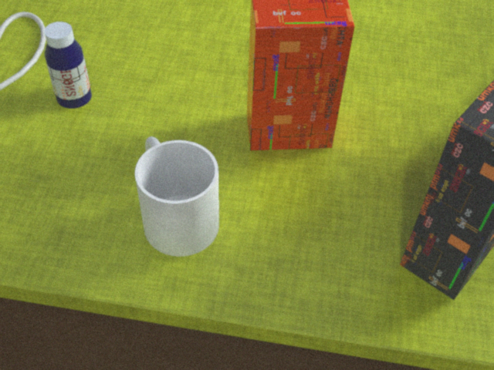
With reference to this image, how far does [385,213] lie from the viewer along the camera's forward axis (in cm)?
70.6

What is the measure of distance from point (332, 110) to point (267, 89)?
80mm

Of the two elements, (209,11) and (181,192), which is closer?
(181,192)

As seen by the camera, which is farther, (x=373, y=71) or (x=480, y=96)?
(x=373, y=71)

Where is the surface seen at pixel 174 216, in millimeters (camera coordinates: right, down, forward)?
(-68, 29, 612)

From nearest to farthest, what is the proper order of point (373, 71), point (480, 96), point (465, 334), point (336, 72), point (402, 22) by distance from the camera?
1. point (480, 96)
2. point (465, 334)
3. point (336, 72)
4. point (373, 71)
5. point (402, 22)

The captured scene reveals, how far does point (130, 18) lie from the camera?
907 mm

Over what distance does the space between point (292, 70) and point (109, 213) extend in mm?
243

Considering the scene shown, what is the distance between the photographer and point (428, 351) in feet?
1.989

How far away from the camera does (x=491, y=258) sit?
0.673 m

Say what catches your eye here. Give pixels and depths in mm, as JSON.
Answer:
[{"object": "box", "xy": [296, 72], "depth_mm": 669}, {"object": "bottle", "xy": [66, 66], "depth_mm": 744}]

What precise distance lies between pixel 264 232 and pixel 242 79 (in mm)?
237

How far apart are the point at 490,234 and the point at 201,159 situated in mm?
277

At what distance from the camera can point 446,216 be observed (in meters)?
0.575

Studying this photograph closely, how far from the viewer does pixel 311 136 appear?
746mm

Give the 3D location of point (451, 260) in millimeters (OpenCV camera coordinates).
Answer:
(188, 69, 607)

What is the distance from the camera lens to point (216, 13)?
36.20 inches

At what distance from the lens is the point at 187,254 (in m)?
0.665
